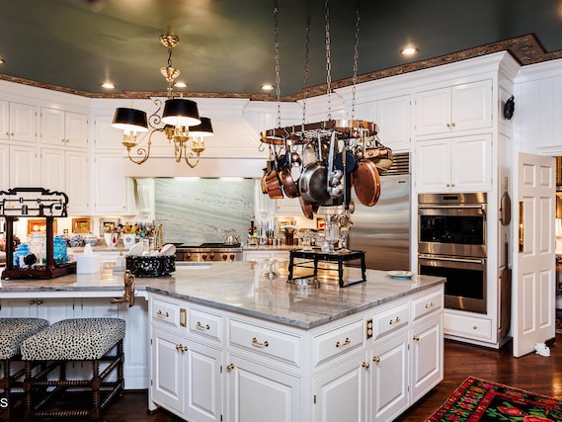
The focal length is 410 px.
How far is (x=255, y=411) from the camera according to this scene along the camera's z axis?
2094mm

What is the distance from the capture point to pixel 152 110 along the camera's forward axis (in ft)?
18.1

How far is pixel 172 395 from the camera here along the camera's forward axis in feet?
8.51

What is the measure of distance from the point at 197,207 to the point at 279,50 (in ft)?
9.65

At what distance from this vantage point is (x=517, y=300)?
388 centimetres

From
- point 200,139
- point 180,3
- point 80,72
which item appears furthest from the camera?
point 80,72

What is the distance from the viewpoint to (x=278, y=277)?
2.99 metres

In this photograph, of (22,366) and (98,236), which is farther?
(98,236)

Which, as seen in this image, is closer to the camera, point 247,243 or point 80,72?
point 80,72

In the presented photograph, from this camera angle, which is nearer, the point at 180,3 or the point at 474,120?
the point at 180,3

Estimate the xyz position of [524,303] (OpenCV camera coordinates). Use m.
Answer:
(2.41, 0.92, 3.96)

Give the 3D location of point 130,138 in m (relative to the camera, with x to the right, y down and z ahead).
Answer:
(-1.15, -0.55, 3.15)

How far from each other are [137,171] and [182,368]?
11.6ft

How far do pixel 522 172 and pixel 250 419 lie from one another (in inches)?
134

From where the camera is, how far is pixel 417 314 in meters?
2.68

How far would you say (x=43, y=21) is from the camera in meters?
3.25

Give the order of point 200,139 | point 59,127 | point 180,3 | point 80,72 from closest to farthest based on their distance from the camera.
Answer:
point 180,3, point 200,139, point 80,72, point 59,127

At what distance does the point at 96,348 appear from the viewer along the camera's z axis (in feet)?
8.47

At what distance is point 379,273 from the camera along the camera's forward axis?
128 inches

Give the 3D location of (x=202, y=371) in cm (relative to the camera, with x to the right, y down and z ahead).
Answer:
(-45, 93, 238)

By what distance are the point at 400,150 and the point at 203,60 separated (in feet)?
7.70

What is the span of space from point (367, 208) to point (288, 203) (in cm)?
130

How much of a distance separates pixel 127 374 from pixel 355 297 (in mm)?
1942
